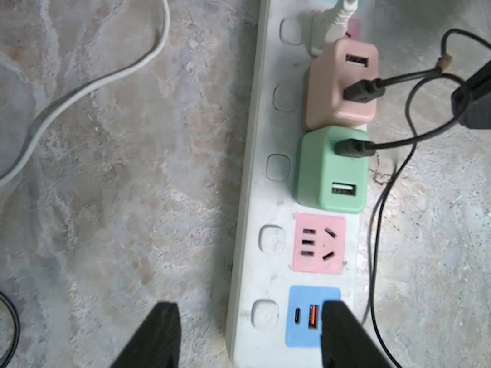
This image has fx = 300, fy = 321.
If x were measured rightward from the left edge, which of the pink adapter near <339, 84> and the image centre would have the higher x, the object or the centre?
the object
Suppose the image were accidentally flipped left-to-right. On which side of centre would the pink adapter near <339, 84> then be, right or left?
left
